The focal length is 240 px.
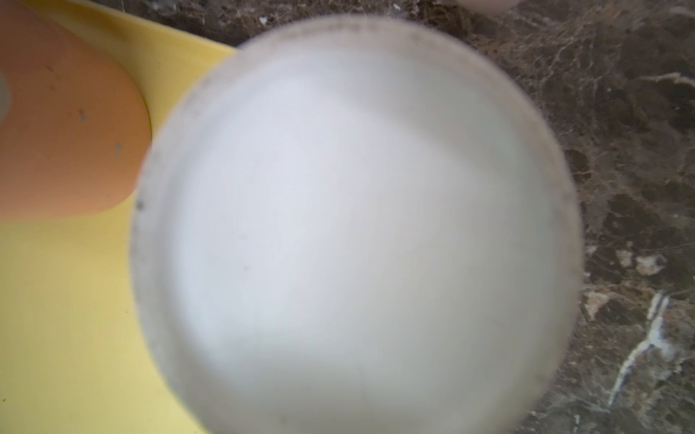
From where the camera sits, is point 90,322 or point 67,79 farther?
point 90,322

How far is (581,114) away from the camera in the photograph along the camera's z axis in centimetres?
13.6

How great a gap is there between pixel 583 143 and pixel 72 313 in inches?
12.22

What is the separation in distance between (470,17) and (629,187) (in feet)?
0.42

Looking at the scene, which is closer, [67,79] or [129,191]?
[67,79]

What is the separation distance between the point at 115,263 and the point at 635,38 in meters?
0.32

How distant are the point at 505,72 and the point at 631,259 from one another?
12.5 centimetres

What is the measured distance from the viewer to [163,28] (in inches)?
4.89

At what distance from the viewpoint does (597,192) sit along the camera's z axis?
13.9 centimetres

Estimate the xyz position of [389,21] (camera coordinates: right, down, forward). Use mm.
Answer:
(23, -100, 134)

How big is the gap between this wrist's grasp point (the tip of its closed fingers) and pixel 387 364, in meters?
0.04

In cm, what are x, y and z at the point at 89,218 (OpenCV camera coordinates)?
(-14.8, 0.2, 13.9)

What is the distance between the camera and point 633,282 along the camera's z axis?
0.14 meters

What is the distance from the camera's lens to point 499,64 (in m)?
0.13

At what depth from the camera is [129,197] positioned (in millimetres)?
139

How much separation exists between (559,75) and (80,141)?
0.774 ft

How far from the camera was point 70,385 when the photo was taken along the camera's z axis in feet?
0.48

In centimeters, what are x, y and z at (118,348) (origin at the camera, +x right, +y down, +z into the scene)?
(-13.8, 7.5, 14.5)

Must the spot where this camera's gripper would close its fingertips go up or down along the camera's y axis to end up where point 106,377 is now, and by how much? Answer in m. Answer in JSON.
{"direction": "down", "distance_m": 0.042}

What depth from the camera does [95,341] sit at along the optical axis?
0.14 m

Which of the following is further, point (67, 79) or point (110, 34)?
point (110, 34)

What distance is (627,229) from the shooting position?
14.0 centimetres

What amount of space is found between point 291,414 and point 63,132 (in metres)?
0.13

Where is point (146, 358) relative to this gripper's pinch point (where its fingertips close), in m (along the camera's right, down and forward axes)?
(-0.120, 0.031, 0.051)

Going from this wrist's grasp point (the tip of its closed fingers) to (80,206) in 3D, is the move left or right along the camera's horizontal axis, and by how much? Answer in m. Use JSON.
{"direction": "left", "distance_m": 0.130}
